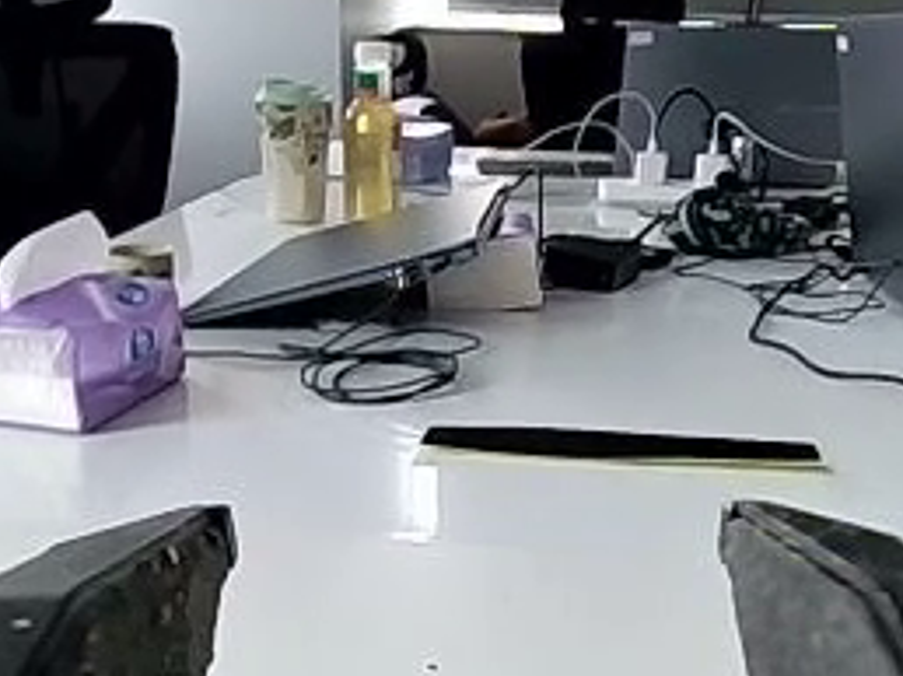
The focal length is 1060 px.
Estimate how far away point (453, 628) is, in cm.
40.5
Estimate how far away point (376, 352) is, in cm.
71.6
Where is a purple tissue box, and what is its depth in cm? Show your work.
Position in the image: (82, 352)
Edge pixels: (42, 292), (70, 430)
Apparent span = √((70 − 42)² + (430 − 292)²) = 141 px
Physical span ≈ 8.1 cm
Depth = focal length × physical span ÷ apparent span = 1060 × 8.1 ÷ 141 = 60.9 cm
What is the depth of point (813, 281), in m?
0.964
